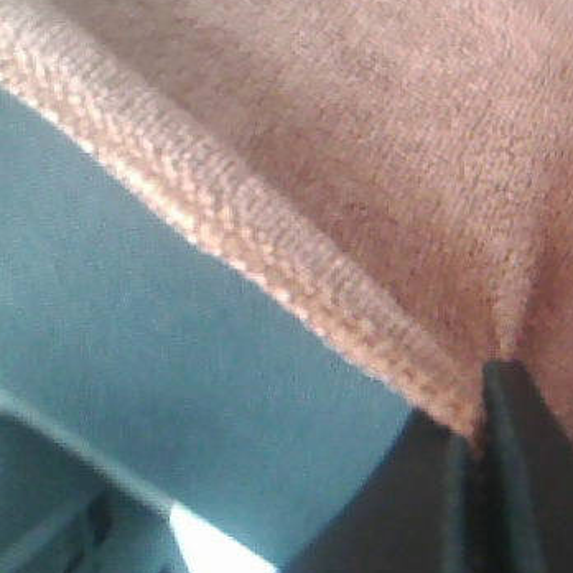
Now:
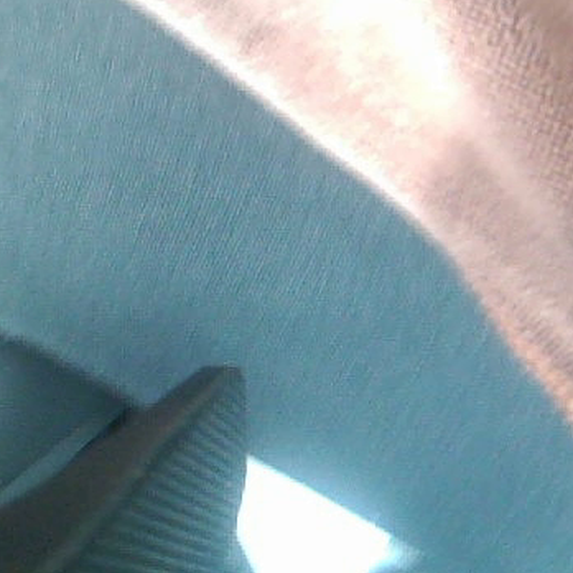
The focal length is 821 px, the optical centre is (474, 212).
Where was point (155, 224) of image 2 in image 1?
[174, 325]
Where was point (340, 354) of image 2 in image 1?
[333, 458]
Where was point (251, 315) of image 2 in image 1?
[252, 415]
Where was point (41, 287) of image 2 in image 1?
[53, 376]
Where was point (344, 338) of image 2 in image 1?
[339, 443]
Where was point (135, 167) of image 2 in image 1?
[164, 272]
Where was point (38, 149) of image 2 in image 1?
[74, 249]
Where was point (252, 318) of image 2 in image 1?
[254, 419]
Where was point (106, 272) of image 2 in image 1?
[119, 366]
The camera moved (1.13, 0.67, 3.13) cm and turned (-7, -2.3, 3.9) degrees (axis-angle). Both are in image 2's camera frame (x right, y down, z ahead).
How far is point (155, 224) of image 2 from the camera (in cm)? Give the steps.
Same point in image 1: (174, 325)
Lens distortion: small
Corrected for the turn = (174, 325) rotated by (7, 2.3, -3.9) degrees = (219, 242)
Shift in x = 219 - 155 = 64 px
Pixels from centre = 219 - 474 = -255 px
Depth = (focal length * move right - pixels from centre * move ahead) / shift = (821 * 1.13 - (-255) * 3.13) / 64 = (927.73 - (-798.15)) / 64 = 1725.88 / 64 = 27.0 cm
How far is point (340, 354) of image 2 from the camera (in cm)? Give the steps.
Same point in image 1: (333, 458)
Lens distortion: small
Corrected for the turn = (333, 458) rotated by (7, 2.3, -3.9) degrees = (383, 359)
Shift in x = 383 - 340 = 43 px
Pixels from centre = 383 - 474 = -91 px
Depth = (focal length * move right - pixels from centre * move ahead) / shift = (821 * 1.13 - (-91) * 3.13) / 43 = (927.73 - (-284.83)) / 43 = 1212.56 / 43 = 28.2 cm
